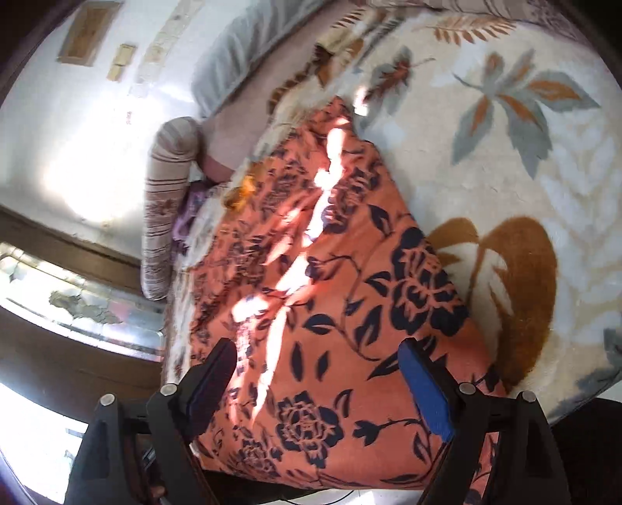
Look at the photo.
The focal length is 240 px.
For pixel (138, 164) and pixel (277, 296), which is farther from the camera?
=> Pixel (138, 164)
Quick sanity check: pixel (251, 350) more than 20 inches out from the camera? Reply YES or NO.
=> NO
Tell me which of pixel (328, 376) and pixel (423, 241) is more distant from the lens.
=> Pixel (328, 376)
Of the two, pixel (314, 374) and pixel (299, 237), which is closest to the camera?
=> Pixel (314, 374)
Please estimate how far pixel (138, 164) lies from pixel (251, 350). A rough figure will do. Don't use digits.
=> Forty-four inches
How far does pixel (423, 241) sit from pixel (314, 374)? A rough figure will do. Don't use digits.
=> Five inches
